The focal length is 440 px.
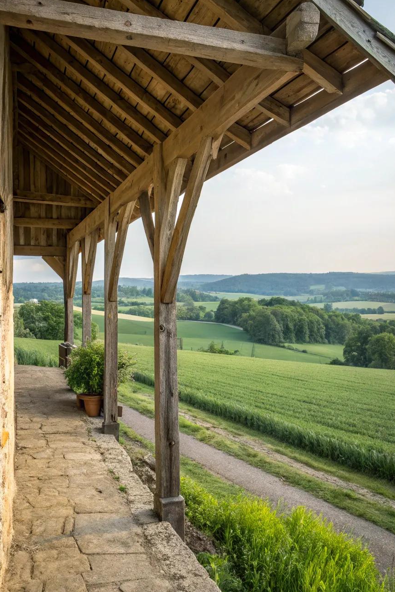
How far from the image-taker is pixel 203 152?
2906 millimetres

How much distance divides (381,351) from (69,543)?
67.4 ft

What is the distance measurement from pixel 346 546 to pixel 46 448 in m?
3.18

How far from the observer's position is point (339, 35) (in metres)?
2.13

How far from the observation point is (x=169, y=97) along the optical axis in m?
3.38

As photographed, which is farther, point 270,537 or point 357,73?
point 270,537

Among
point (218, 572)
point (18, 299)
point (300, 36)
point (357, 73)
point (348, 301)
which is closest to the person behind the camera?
point (300, 36)

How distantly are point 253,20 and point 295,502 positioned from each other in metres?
7.52

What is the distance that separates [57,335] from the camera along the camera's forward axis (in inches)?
911

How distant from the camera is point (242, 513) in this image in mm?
4403

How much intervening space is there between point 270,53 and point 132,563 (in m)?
3.01

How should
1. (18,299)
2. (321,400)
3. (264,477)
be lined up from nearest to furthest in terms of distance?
(264,477) < (321,400) < (18,299)

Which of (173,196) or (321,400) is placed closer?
(173,196)

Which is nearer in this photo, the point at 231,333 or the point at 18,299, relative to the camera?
the point at 18,299

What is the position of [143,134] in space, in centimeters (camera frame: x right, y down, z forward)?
(-51, -153, 410)

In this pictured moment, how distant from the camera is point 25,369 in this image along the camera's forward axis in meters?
10.4

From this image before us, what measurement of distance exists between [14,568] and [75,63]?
13.0 feet

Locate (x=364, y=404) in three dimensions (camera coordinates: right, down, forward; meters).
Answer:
(5.65, 3.68, 15.03)

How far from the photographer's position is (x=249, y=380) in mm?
20290

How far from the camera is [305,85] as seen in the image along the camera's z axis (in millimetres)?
2620

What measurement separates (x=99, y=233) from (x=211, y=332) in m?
26.2

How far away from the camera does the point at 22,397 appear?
7.27 metres

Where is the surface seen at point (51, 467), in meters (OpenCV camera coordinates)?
(-1.44, 1.69, 4.37)
